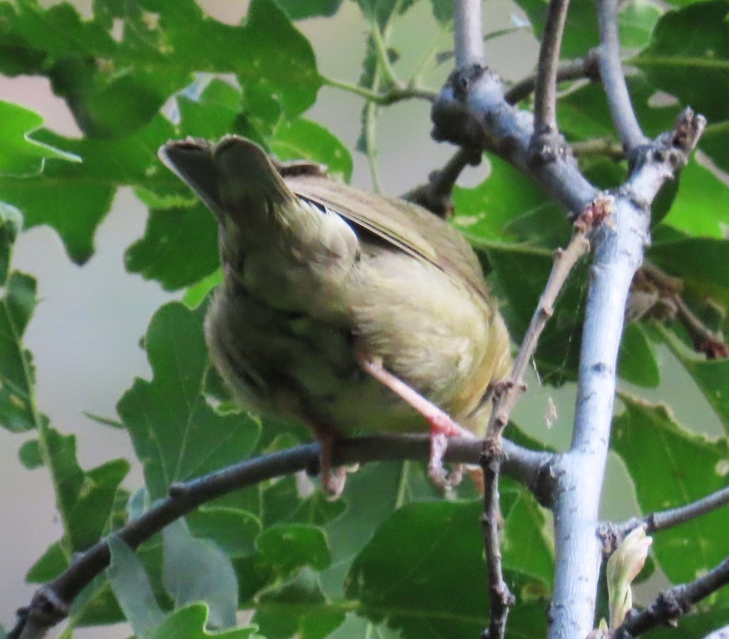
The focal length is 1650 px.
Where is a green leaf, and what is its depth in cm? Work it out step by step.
Position in the image: (181, 406)
Edge pixels: (167, 305), (188, 478)
Size in pixels = √((188 − 167)² + (478 − 305)²) = 174 px
Physical size ≈ 3.8 cm
Depth = focal length × physical size ÷ size in pixels = 1650 × 3.8 ÷ 174 = 36.0 cm
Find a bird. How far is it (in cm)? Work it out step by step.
Position in the image: (342, 304)
Edge pixels: (167, 143), (482, 435)
Size in pixels = √((482 − 167)² + (435 − 143)²) = 430 px
Physical size ≈ 9.2 cm
Depth = focal length × physical size ÷ size in pixels = 1650 × 9.2 ÷ 430 = 35.3 cm
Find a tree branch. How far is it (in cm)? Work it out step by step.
Position in the image: (504, 133)
Edge pixels: (444, 87), (589, 201)
Size in pixels = √((589 − 444)² + (201 − 87)²) = 184 px
Physical size ≈ 4.0 cm
Depth = focal length × physical size ÷ size in pixels = 1650 × 4.0 ÷ 184 = 35.9 cm
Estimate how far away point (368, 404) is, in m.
0.361
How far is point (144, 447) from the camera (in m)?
0.353
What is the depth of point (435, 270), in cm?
36.7
